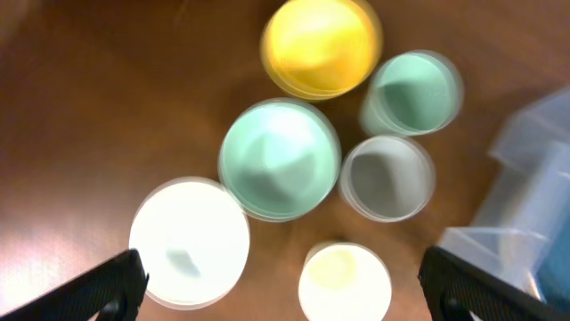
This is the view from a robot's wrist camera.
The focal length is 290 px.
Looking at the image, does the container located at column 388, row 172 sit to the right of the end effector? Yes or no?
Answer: yes
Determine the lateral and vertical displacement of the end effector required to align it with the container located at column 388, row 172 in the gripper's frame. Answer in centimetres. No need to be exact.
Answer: right by 11 cm and down by 7 cm
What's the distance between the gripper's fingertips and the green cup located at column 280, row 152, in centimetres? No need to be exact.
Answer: 25 cm
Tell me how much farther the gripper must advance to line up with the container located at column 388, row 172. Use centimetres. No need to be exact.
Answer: 19 cm
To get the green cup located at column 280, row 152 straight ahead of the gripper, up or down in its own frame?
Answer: down
